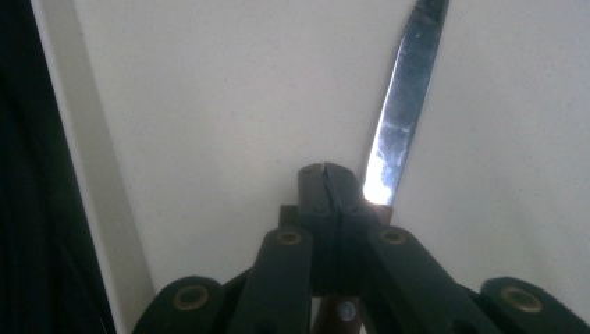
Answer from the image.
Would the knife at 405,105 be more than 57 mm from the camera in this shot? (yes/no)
Yes.
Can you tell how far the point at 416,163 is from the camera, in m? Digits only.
0.122
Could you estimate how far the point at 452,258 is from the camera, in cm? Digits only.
11.8
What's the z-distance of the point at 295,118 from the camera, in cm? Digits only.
12.4
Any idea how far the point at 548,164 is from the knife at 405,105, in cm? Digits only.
6.3
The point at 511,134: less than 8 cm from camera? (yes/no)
No.
